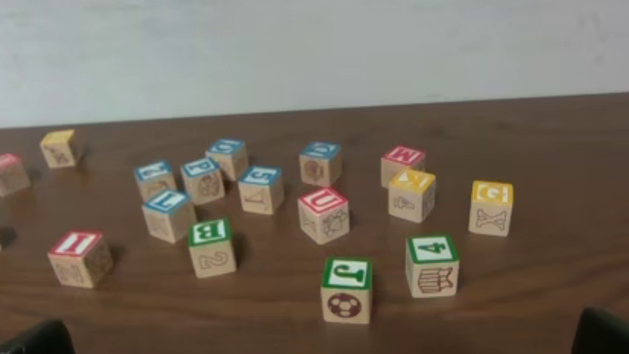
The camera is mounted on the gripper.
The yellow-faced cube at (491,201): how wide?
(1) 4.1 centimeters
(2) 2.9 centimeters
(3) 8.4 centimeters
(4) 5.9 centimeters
(2) 2.9 centimeters
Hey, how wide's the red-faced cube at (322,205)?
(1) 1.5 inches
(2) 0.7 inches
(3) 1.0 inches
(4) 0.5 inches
(1) 1.5 inches
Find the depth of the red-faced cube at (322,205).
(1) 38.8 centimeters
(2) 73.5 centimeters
(1) 38.8 centimeters
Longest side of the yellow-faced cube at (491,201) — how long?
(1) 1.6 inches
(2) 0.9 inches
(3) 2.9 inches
(1) 1.6 inches
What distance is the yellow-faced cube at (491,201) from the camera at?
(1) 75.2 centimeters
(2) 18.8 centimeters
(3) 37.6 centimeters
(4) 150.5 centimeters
(3) 37.6 centimeters
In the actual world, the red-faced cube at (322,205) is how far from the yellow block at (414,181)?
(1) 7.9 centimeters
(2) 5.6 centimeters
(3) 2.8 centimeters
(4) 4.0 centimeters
(1) 7.9 centimeters
